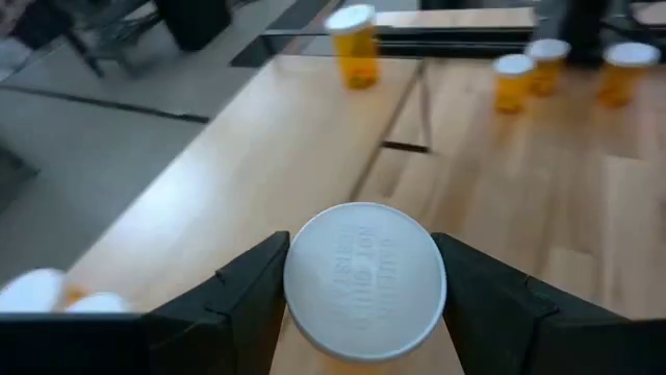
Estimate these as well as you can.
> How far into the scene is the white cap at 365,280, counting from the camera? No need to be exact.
9 centimeters
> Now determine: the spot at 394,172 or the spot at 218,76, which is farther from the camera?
The spot at 218,76
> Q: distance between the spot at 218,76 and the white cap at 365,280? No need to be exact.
265 centimeters
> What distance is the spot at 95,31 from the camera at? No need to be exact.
273 centimeters
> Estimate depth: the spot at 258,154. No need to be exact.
31 centimeters
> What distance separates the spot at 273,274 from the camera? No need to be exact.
8 centimeters
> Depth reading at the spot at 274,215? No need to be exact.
26 centimeters
